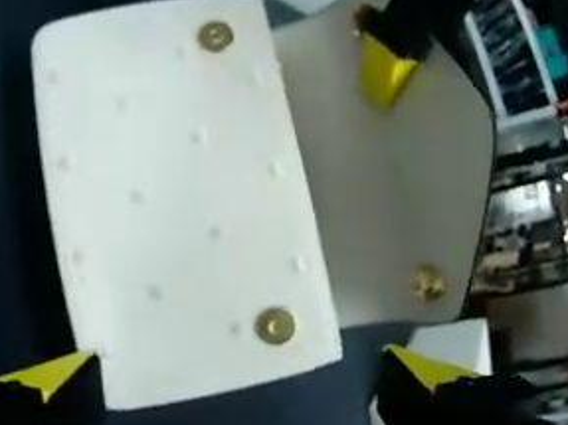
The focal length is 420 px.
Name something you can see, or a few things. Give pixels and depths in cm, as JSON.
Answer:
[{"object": "panel", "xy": [181, 200], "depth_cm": 19.2}]

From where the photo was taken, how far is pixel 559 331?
365.5cm

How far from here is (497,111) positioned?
7.474 feet

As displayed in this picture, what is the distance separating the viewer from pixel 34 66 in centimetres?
17.7

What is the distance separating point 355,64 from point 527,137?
106.20 inches

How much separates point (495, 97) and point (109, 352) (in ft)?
8.636

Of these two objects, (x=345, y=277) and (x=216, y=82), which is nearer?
(x=216, y=82)

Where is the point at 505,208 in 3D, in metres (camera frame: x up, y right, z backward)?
(0.027, 2.405, -4.107)

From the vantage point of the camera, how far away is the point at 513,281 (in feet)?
13.252

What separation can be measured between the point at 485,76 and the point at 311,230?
101.87 inches

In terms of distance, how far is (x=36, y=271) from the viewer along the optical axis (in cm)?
20.4

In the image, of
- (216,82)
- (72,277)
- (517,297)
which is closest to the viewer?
(72,277)

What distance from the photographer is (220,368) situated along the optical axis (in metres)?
0.190

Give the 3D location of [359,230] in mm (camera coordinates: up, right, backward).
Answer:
(-10, 44, -242)

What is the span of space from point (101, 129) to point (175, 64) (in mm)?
49

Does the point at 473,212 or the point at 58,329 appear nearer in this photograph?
the point at 473,212

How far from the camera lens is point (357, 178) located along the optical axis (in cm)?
23.7

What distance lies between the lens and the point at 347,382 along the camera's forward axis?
0.496m
